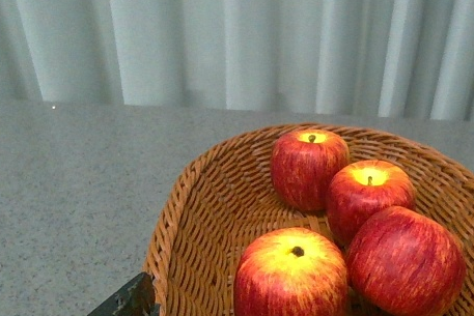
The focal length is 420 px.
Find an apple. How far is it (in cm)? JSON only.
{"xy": [290, 278], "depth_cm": 21.9}
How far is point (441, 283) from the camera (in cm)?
22.9
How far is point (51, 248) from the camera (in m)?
0.34
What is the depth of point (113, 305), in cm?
8.2
